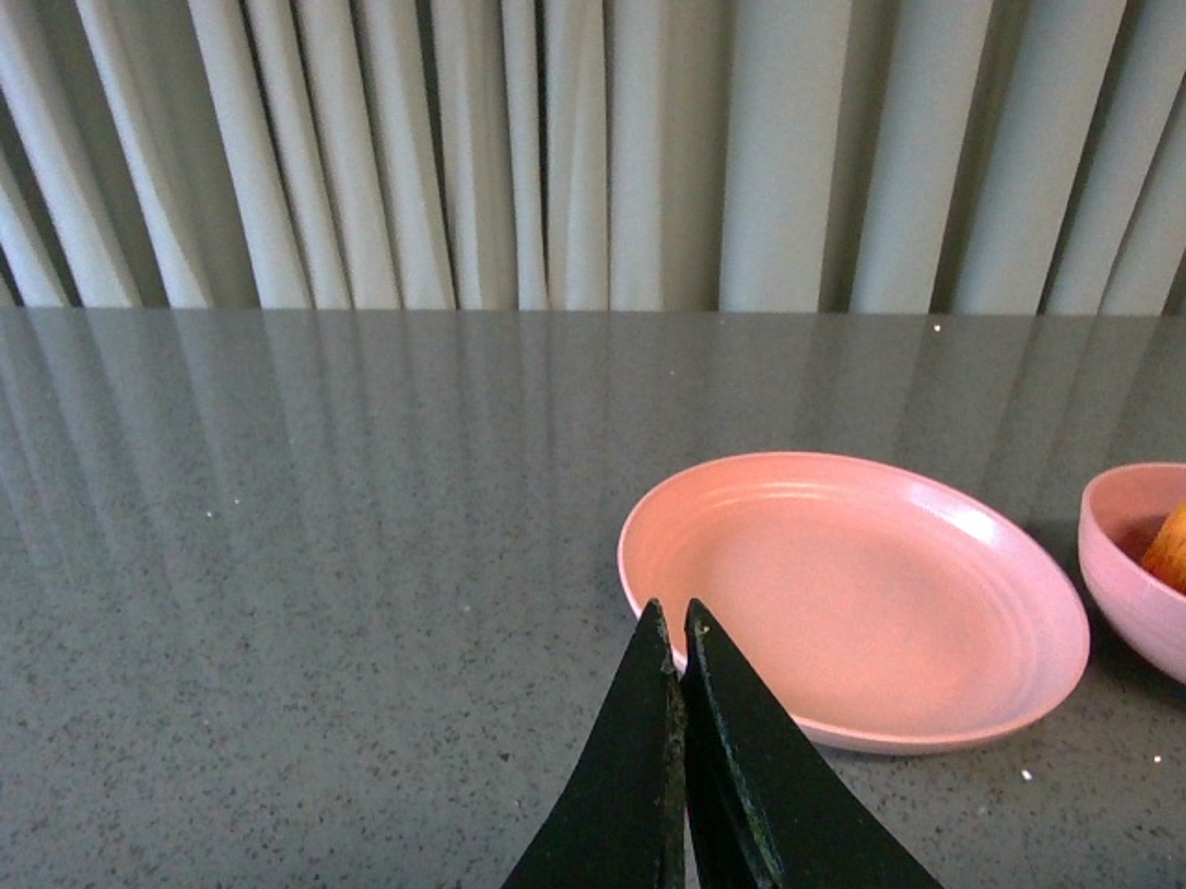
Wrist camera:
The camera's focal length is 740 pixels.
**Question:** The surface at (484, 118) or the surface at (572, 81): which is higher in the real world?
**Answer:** The surface at (572, 81).

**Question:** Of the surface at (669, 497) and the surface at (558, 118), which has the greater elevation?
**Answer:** The surface at (558, 118).

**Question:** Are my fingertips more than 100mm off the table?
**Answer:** Yes.

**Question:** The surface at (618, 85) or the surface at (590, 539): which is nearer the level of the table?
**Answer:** The surface at (590, 539).

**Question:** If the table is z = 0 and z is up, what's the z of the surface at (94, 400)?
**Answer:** About 0mm.

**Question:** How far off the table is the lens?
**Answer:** About 228mm.

